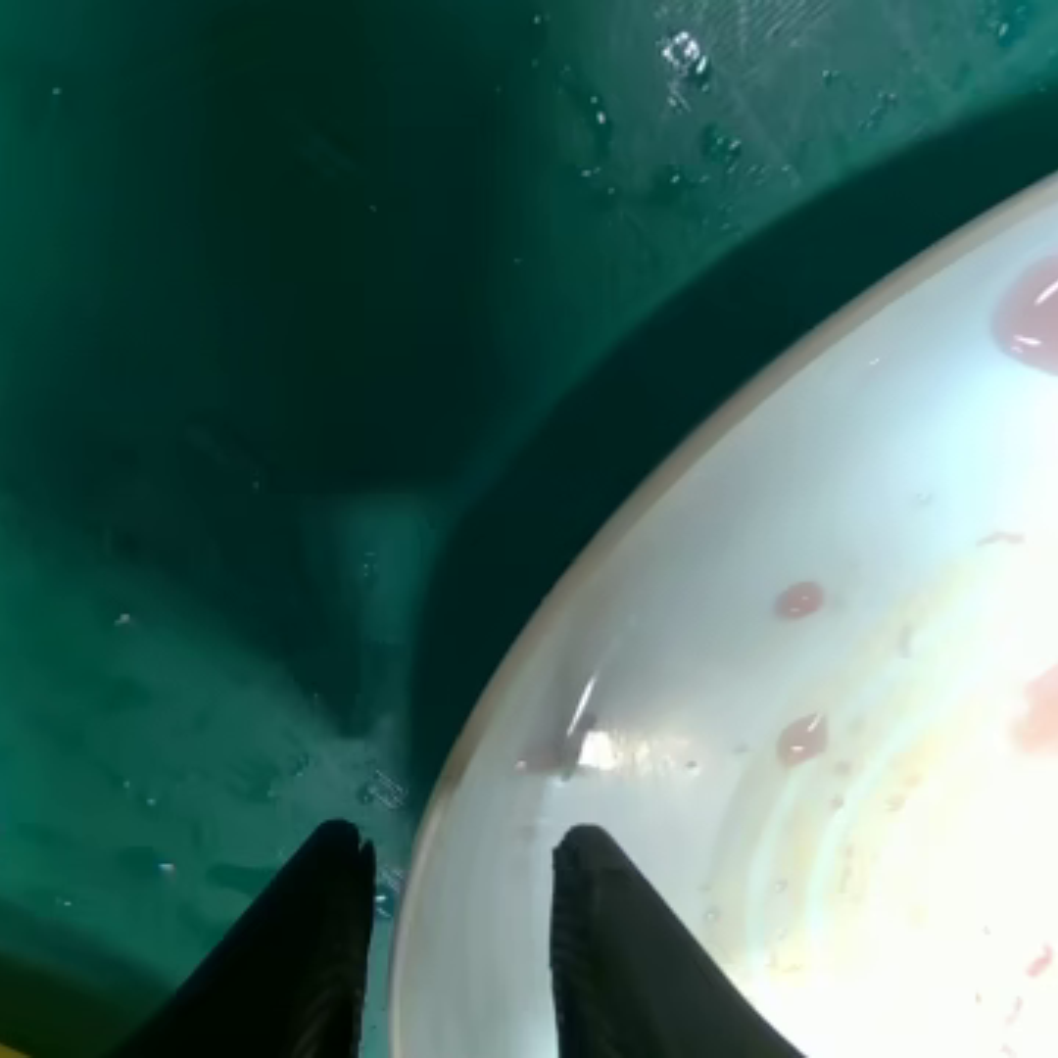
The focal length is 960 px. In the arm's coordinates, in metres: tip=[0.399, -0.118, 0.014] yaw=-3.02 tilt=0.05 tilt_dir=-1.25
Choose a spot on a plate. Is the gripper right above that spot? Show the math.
Plate: at (988, 648)
Going straight down, the gripper lands at: (456, 794)
Offset right in the image ≈ 0.056 m
Offset up in the image ≈ 0.018 m
Image right, in the arm's axes = (cos(yaw), sin(yaw)) = (cos(-3.02), sin(-3.02)) = (-0.993, -0.121)
Image up, in the arm's axes = (-sin(yaw), cos(yaw)) = (0.121, -0.993)
Move = offset right * image right + offset up * image up = 0.056 * (-0.993, -0.121) + 0.018 * (0.121, -0.993) = (-0.053, -0.025) m
Goal = tip + move = (0.399, -0.118) + (-0.053, -0.025) = (0.346, -0.143) m
Length of the move = sqrt((-0.053)^2 + (-0.025)^2) = 0.059 m
Lined up (within 0.02 m)? 0.059 >= 0.02, so no
